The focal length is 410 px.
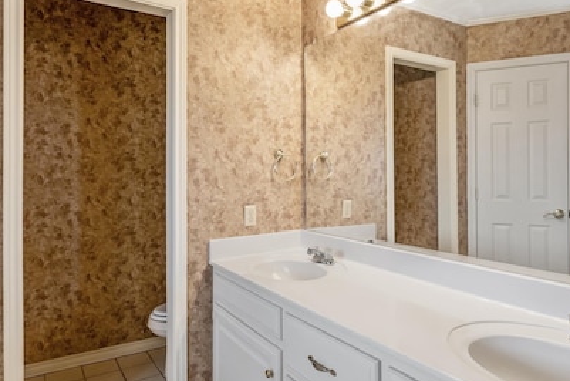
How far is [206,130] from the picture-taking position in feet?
6.80

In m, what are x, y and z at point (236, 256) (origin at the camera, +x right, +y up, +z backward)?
(-0.25, -0.35, -2.15)

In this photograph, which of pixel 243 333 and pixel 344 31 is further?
pixel 344 31

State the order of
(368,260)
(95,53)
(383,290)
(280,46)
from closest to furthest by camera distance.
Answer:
(383,290)
(368,260)
(280,46)
(95,53)

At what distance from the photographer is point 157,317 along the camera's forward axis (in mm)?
2421

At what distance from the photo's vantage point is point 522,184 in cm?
138

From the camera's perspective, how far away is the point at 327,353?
4.14 feet

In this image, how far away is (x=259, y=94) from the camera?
2218mm

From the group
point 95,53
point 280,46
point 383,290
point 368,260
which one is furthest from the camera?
point 95,53

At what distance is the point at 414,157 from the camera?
179 centimetres

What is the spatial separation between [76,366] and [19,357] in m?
1.14

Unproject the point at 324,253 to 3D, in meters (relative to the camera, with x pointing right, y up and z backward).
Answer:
(0.20, -0.32, -2.07)

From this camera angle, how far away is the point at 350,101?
6.97 feet

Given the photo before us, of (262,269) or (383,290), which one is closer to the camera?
(383,290)

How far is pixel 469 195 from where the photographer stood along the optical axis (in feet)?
5.00

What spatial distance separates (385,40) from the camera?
1917 mm

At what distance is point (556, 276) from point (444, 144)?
62 centimetres

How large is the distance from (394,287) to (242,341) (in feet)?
2.30

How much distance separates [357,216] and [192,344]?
106 centimetres

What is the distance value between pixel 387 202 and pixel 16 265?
164cm

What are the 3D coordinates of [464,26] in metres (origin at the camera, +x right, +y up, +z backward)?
(0.69, 0.63, -1.54)

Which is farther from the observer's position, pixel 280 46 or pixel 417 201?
pixel 280 46

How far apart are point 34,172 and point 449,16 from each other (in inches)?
99.1
